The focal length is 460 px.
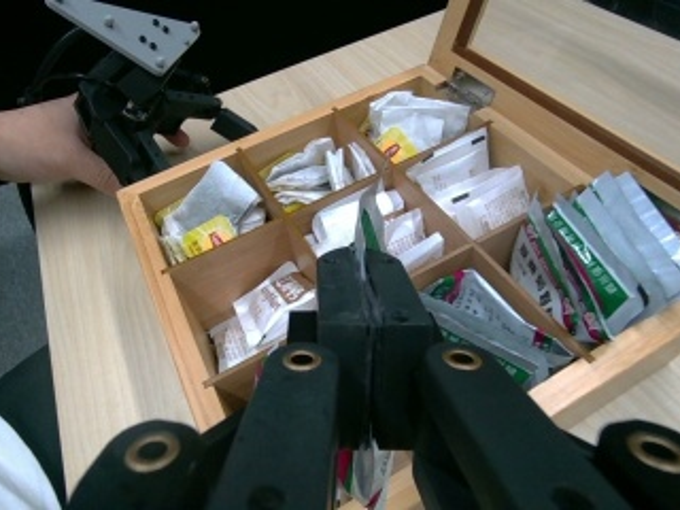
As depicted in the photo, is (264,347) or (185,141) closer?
(264,347)

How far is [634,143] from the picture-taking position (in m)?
0.241

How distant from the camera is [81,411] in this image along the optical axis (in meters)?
0.268

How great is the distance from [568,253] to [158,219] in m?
0.229

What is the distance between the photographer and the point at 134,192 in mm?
274

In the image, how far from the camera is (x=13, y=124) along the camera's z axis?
1.043ft

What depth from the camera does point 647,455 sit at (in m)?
0.056

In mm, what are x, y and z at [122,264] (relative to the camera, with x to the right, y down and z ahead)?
(-164, 7, 337)

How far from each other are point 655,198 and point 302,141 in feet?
0.656

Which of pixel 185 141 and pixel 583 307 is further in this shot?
pixel 185 141

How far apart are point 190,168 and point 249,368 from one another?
5.65 inches

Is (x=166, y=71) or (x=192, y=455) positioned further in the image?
(x=166, y=71)

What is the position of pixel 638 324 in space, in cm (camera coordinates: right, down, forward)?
(12.2, 2.8, 19.5)

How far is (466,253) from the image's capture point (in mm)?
227

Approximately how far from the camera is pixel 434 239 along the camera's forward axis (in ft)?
0.758

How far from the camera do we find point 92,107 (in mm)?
300

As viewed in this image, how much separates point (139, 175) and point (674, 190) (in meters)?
0.307
